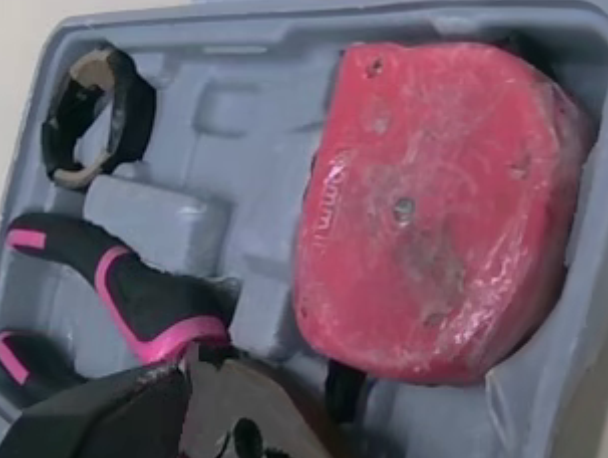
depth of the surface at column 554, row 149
11.0 centimeters
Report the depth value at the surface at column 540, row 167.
11.1 centimeters
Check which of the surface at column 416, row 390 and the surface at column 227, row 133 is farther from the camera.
the surface at column 227, row 133
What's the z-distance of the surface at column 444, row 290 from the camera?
11.9 centimeters
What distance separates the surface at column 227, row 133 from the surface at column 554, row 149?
10.4 centimeters
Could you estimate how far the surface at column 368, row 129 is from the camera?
13.9 centimeters
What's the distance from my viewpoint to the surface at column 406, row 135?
13.2 centimeters
